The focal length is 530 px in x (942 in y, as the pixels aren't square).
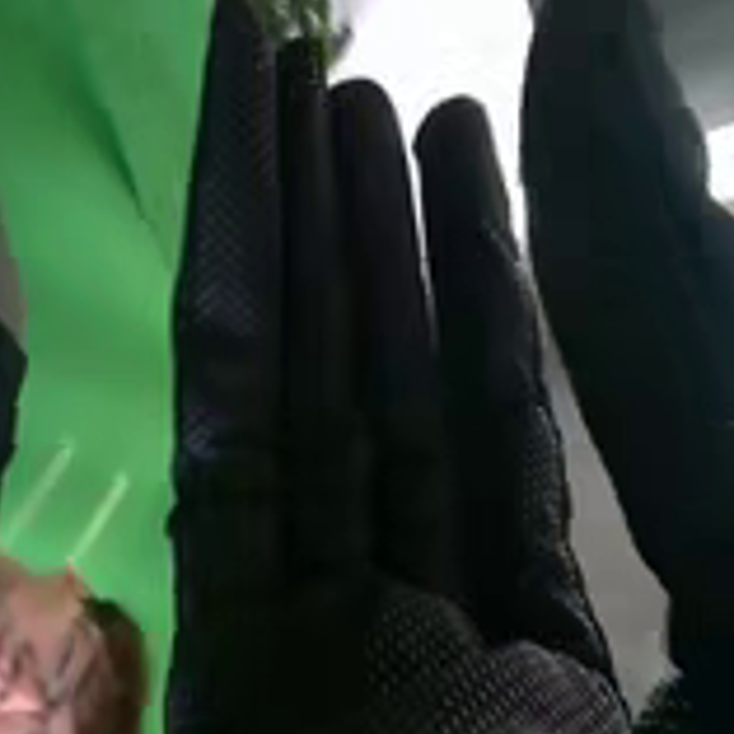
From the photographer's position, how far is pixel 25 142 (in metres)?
1.036

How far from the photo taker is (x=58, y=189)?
1078mm

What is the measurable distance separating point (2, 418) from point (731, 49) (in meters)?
3.979

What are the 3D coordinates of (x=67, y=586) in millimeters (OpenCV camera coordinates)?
(-411, 169, 730)

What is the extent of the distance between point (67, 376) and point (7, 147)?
274 mm

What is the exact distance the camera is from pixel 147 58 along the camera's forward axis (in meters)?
1.220

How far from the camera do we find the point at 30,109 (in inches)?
41.13

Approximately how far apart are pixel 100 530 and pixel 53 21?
1.995ft

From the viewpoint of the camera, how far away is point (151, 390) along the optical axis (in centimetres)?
121.5

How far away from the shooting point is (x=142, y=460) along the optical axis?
3.926 feet

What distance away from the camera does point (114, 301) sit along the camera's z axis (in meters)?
1.155

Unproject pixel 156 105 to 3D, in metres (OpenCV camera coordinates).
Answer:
(-0.499, -0.350, 1.237)

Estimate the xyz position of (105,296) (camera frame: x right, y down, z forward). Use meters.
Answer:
(-0.567, -0.086, 1.140)

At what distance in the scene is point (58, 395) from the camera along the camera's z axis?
3.508 feet

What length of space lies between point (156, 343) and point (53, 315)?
0.719ft

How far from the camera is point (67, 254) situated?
1088mm
